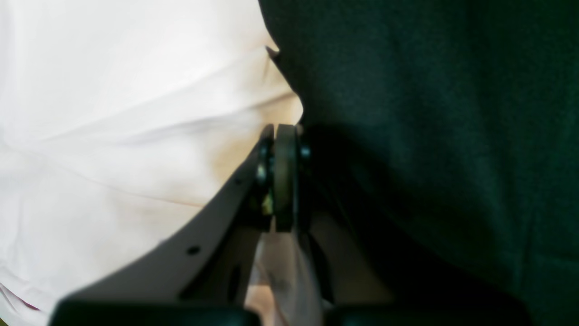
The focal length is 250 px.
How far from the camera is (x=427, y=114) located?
110 mm

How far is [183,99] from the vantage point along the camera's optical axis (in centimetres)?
12.8

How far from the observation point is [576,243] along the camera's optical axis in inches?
4.49

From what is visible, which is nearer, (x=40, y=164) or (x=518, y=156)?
(x=518, y=156)

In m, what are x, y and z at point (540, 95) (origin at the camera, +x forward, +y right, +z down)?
(0.101, 0.104, -0.028)

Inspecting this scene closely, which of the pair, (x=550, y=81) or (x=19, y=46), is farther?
(x=19, y=46)

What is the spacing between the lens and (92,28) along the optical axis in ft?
0.416

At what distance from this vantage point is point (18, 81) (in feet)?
0.472

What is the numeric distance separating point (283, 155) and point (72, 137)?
139 millimetres

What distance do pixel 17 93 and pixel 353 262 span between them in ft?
0.687

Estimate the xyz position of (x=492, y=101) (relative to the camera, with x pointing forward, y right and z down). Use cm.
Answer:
(10.5, 8.6, -2.6)

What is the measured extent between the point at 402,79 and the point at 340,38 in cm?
3.2

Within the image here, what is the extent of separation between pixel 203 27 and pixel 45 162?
0.136 meters

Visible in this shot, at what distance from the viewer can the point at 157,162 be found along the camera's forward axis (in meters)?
0.141

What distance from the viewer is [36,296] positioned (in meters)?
0.183

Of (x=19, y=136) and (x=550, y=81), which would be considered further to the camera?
(x=19, y=136)

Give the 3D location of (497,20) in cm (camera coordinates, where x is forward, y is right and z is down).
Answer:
(9.7, 8.2, -5.7)

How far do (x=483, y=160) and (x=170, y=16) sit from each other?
16.0cm

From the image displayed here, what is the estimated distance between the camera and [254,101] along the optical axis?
0.123 meters

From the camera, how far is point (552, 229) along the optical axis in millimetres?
114
